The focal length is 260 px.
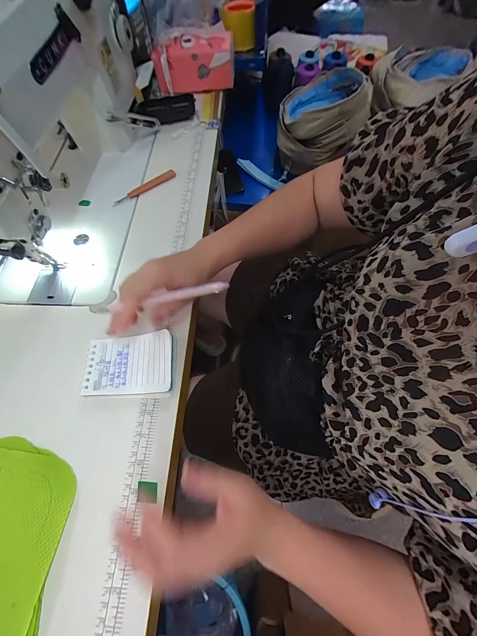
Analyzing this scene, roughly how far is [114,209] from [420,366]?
48.1 centimetres

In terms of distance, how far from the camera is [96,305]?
371 millimetres

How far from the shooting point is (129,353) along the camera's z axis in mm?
324

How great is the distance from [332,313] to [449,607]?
10.94 inches

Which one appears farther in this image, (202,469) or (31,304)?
(31,304)

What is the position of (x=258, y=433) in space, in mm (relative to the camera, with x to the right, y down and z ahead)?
(32, 189, 429)

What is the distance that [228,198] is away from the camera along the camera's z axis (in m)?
0.66

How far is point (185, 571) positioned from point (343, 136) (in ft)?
2.42

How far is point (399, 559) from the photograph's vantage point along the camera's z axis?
278 millimetres

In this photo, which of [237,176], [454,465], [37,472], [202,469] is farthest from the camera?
[237,176]

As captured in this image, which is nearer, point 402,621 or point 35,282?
point 402,621

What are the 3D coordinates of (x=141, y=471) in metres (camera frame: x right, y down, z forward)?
(-0.104, 0.165, 0.282)

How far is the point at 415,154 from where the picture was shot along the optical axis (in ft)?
0.80

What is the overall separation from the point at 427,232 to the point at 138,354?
318 millimetres

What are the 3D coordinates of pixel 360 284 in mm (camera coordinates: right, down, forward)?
(118, -32, 255)

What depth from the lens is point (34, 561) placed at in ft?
0.83

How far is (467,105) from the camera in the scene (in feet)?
0.67

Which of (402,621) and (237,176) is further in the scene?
(237,176)

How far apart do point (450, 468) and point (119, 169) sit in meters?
0.66

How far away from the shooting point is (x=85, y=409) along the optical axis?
1.018ft

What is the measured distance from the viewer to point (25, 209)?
1.007ft

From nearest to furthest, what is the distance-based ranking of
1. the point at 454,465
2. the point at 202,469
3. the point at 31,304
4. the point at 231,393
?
the point at 454,465, the point at 202,469, the point at 31,304, the point at 231,393

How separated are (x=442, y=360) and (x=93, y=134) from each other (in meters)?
0.62
